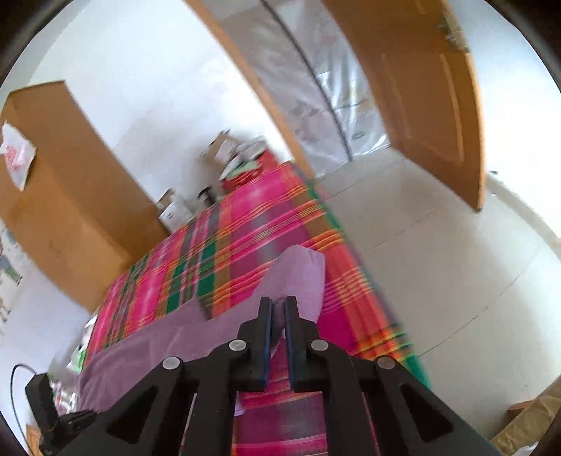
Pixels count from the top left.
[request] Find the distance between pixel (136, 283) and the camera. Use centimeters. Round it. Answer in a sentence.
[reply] It's about 46 centimeters away.
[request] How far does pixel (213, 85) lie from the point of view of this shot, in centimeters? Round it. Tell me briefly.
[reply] Looks like 94 centimeters.
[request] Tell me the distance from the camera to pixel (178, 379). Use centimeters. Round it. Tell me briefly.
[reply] Roughly 5 centimeters from the viewpoint.
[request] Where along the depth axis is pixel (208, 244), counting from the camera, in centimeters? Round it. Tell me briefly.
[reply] Around 38 centimeters.
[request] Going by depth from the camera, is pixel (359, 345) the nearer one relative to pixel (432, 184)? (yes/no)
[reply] yes
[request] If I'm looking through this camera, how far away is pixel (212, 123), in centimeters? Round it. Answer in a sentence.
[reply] The camera is 109 centimeters from pixel (212, 123).
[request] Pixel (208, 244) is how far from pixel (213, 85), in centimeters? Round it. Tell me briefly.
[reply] ~110 centimeters
